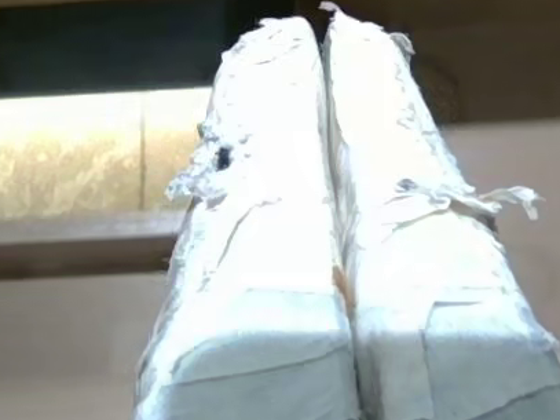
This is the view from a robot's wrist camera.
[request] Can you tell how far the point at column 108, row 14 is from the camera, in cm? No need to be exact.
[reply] Roughly 85 cm
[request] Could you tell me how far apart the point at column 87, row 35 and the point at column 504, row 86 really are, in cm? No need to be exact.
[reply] Roughly 40 cm
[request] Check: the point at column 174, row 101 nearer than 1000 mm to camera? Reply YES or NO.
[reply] YES
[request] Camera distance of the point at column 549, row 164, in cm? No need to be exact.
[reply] Roughly 78 cm
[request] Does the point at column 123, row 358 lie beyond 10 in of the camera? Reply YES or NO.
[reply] YES
